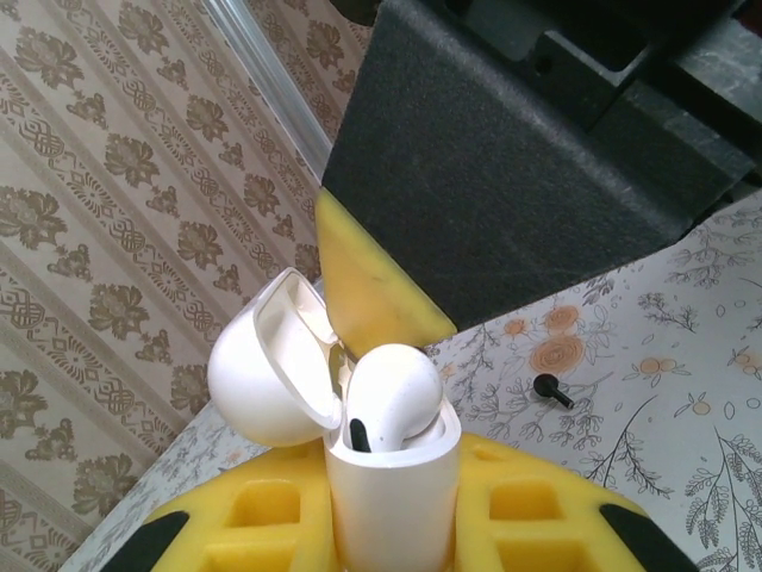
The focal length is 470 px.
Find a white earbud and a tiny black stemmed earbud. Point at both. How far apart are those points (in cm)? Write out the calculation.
White earbud: pixel (395, 393), depth ≈ 6.9 cm
Tiny black stemmed earbud: pixel (545, 384), depth ≈ 30.7 cm
Offset across the image ≈ 11.6 cm
Depth offset = 30.7 − 6.9 = 23.8 cm
Straight-line distance = √(offset across the image² + depth offset²) = √(11.6² + 23.8²) = 26.5 cm
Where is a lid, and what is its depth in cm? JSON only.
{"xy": [270, 384], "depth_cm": 6.1}
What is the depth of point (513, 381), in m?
0.339
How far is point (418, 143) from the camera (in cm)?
7.4
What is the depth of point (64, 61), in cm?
55.1
